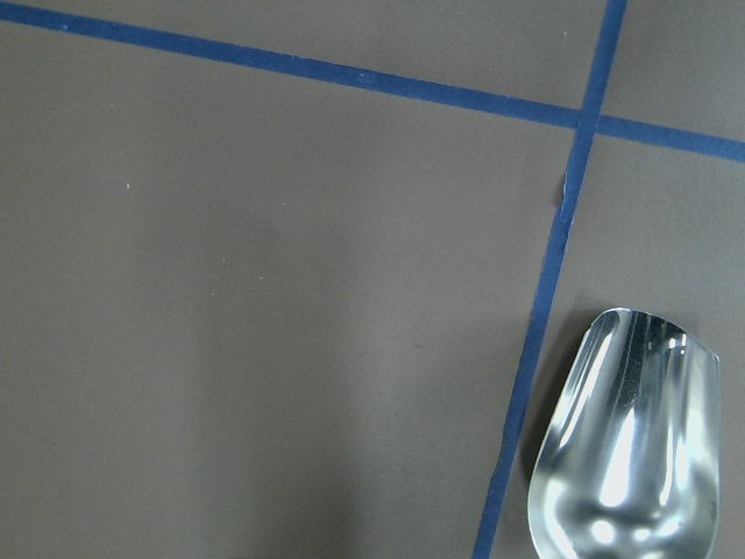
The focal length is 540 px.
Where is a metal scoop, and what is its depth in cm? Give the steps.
Position in the image: (624, 483)
Edge pixels: (546, 433), (718, 435)
Size in pixels = sqrt((718 - 546)^2 + (435 - 433)^2) = 172 px
Physical size ≈ 9.2 cm
Distance from the camera = focal length * physical size / size in pixels = 540 * 9.2 / 172 = 28.9 cm
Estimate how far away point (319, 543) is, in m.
0.323
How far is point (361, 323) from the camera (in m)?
0.305
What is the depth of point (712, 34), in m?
0.277
